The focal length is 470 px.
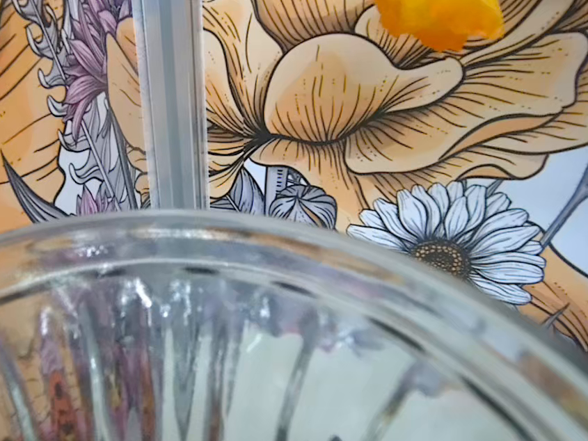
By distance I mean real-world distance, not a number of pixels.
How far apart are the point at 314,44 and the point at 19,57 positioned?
205 millimetres

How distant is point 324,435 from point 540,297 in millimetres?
330

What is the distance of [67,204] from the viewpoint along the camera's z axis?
0.235m

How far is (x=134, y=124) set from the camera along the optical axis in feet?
1.015

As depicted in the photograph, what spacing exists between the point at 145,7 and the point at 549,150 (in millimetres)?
271

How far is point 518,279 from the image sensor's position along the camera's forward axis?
0.388 m

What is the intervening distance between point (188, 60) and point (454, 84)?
0.174m

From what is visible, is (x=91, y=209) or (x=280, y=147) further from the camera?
(x=280, y=147)

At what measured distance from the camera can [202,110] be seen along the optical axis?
357 mm

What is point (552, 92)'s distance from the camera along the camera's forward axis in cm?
33.4

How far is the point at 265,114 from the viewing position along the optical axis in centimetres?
35.9

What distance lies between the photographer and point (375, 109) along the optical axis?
350mm

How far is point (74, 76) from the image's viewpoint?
23.1cm

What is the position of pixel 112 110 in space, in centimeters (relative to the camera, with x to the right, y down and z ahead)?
(-11.4, -6.5, 27.6)

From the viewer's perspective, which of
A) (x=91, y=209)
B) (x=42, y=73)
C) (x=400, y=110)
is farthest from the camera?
(x=400, y=110)

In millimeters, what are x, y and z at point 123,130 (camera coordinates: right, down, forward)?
(-113, -56, 292)

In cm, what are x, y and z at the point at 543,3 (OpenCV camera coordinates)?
(13.6, -11.7, 31.5)

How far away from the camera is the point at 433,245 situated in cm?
38.5

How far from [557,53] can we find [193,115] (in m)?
0.224

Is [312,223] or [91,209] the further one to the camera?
[312,223]

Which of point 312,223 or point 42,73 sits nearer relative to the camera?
point 42,73

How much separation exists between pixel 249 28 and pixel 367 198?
0.478 ft

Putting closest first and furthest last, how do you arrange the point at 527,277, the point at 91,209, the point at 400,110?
the point at 91,209 < the point at 400,110 < the point at 527,277
